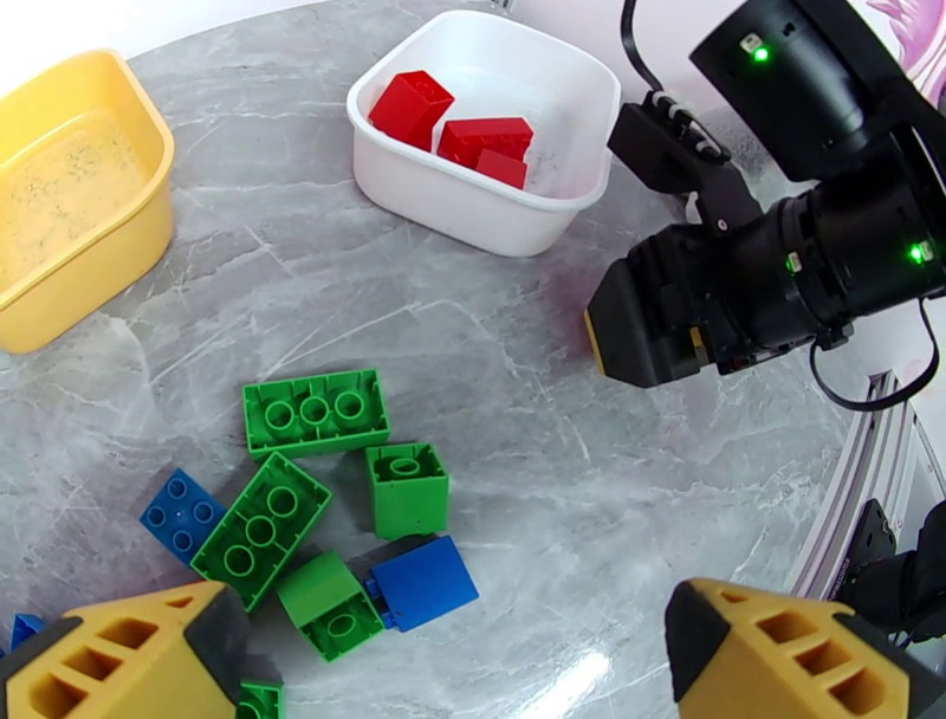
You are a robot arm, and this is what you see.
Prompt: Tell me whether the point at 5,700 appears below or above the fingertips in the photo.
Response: below

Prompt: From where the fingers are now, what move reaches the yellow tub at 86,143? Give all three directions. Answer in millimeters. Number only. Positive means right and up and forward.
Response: [-292, 119, 262]

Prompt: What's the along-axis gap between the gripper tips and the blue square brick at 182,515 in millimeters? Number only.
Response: 73

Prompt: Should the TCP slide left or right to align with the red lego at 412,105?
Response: left

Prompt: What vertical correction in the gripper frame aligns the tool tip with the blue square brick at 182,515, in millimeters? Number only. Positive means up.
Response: -51

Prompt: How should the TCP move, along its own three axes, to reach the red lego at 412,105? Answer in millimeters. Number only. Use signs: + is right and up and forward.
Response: [-29, 102, 249]

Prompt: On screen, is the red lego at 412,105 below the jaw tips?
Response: no

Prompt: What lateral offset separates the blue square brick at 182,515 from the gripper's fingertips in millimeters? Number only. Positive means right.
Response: -118

